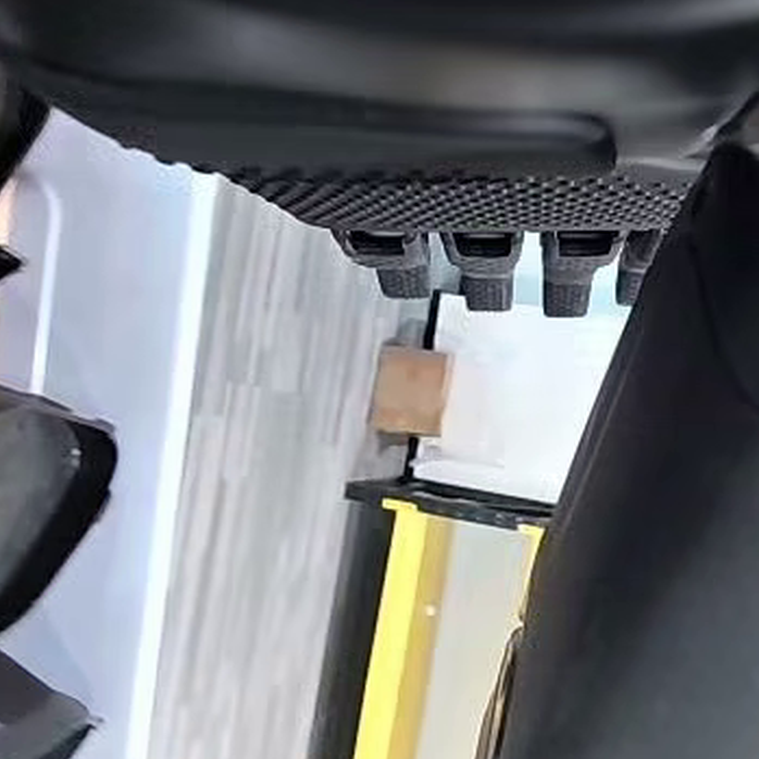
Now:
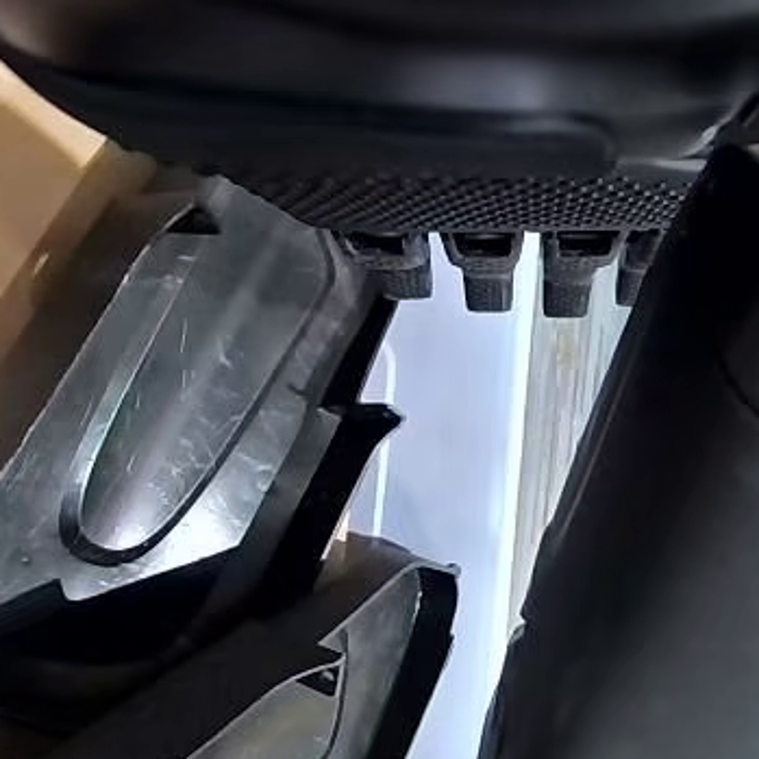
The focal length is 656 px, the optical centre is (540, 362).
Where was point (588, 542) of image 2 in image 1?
on the gripper
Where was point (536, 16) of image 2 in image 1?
on the gripper
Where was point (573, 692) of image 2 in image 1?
on the gripper
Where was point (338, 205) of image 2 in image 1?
on the gripper
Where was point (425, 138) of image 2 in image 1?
on the gripper
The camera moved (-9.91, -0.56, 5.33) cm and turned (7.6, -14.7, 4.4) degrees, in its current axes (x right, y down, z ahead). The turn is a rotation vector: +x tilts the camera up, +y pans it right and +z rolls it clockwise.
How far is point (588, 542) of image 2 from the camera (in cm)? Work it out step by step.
Same point in image 1: it moves with the camera, so can't triangulate
Depth by eye ≈ 7.2 cm
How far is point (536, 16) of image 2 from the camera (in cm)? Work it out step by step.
Same point in image 1: it moves with the camera, so can't triangulate
Depth by eye ≈ 4.7 cm
